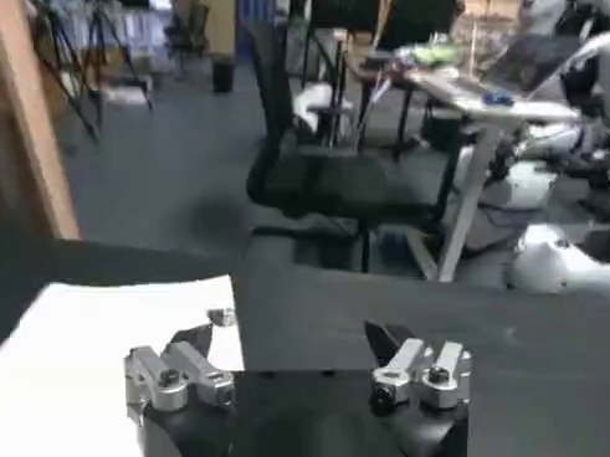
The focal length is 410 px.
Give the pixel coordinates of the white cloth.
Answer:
(107,335)

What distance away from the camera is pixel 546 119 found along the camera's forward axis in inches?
49.72

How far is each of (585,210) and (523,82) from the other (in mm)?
1636

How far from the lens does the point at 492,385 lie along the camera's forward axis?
1.126ft

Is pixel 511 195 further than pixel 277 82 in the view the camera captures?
Yes

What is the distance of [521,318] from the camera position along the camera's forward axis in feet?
1.385

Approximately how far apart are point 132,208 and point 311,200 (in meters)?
1.280

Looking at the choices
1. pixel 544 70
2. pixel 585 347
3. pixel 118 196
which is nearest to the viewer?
pixel 585 347

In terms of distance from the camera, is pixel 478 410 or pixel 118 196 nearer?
pixel 478 410

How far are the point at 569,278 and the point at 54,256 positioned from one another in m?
1.683

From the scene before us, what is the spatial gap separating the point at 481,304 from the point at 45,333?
1.385 feet

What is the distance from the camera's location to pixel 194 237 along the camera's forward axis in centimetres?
207.6

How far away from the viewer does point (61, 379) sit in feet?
0.968

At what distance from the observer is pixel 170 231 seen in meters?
2.095

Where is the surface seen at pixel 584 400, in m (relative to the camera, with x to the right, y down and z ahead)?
(0.223, 0.138, 0.340)

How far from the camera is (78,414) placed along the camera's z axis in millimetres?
273

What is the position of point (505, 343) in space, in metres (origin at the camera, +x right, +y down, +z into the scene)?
(0.184, 0.106, 0.388)

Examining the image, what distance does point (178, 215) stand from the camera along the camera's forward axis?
7.366 ft
